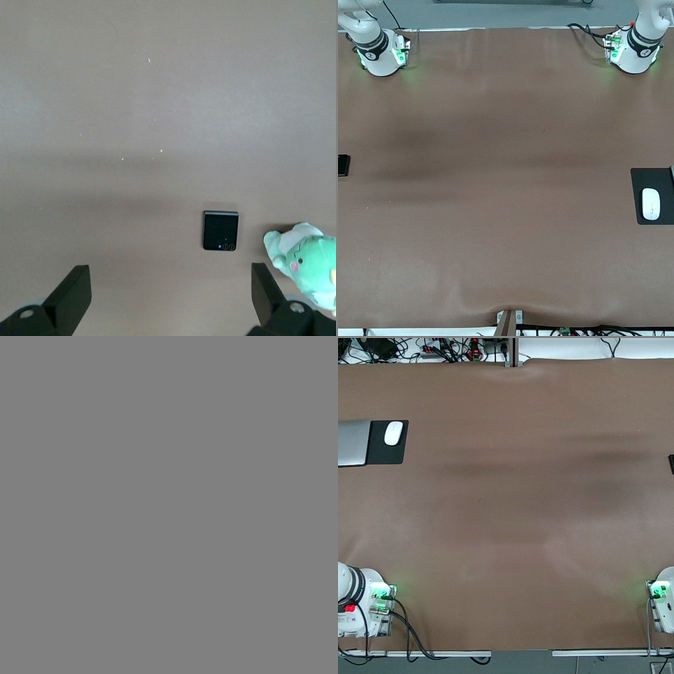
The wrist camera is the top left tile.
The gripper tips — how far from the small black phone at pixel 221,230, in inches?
16.6 in

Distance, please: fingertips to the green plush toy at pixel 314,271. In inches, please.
12.9 in

